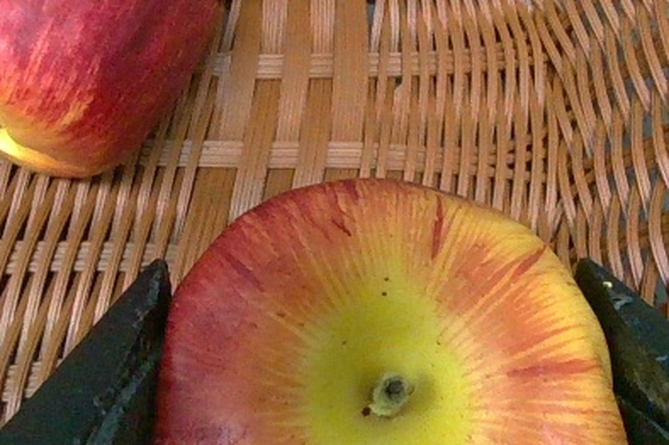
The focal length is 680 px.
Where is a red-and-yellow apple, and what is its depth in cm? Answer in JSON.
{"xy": [393, 366], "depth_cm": 7.9}
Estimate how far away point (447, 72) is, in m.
0.203
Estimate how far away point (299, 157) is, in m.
0.188
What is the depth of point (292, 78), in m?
0.199
